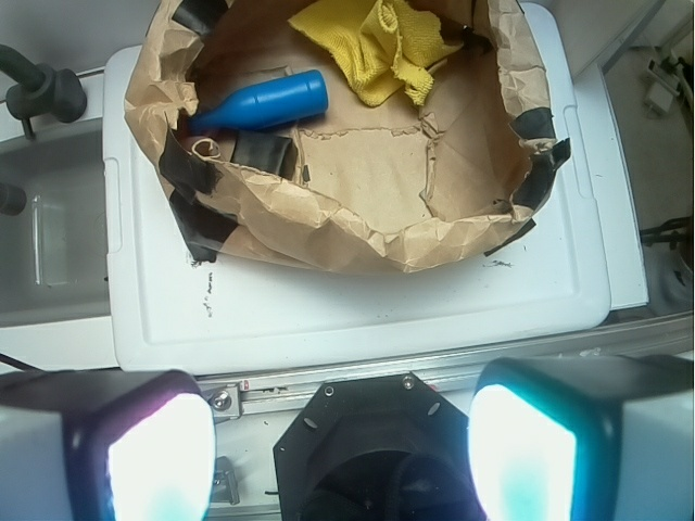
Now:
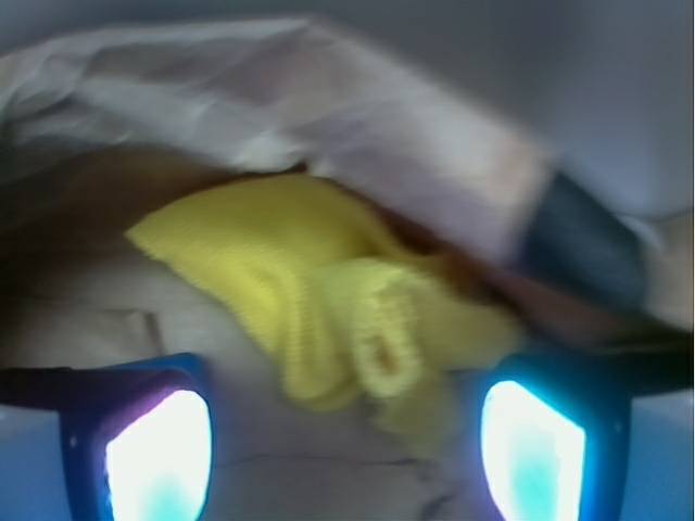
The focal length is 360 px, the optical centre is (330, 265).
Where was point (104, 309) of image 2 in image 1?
[271, 72]
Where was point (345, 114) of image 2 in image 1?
out of view
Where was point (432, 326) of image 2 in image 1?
[408, 26]
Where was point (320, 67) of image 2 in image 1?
out of view
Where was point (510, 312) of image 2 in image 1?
[436, 14]
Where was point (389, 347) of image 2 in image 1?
[388, 20]
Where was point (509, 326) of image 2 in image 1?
[437, 19]
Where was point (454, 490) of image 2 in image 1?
[442, 136]
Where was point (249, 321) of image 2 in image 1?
[336, 60]
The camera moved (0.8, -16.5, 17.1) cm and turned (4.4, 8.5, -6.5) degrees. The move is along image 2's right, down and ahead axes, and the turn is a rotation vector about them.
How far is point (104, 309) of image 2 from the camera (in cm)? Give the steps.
Match in image 1: (271, 72)
Lens distortion: too large to triangulate
Depth by eye ~ 13.1 cm
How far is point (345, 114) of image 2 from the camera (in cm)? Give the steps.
Match in image 1: out of view, so can't triangulate
Depth by eye ~ 6.2 cm
